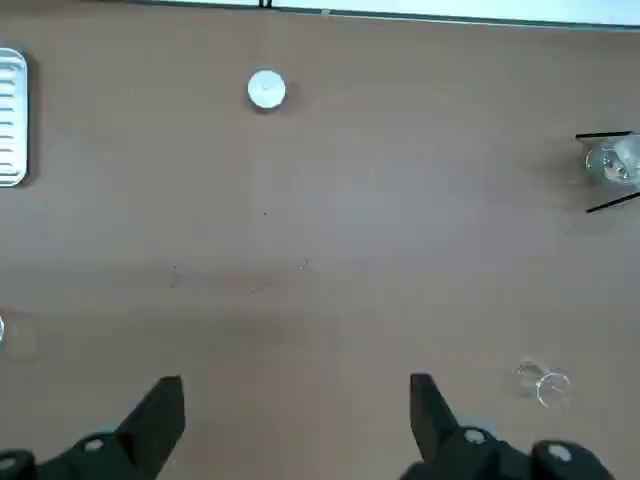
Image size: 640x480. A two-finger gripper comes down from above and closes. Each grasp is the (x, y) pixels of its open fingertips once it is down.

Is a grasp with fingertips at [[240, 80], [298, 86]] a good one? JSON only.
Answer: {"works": true}

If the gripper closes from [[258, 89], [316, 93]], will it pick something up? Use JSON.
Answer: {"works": false, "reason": "finger_hits_object"}

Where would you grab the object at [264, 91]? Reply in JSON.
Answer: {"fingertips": [[245, 102], [292, 88]]}

